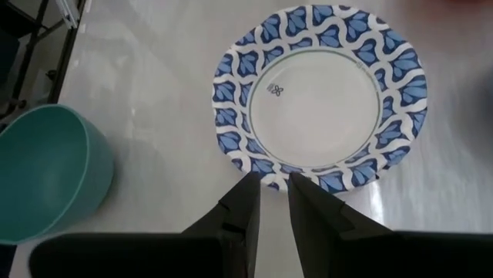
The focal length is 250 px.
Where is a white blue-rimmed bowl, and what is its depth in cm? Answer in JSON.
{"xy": [319, 91], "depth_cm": 25.8}
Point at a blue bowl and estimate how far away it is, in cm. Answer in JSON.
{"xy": [55, 153], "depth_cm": 33.1}
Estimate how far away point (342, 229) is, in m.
0.06
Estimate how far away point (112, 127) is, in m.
0.35
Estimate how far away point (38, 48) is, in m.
1.58
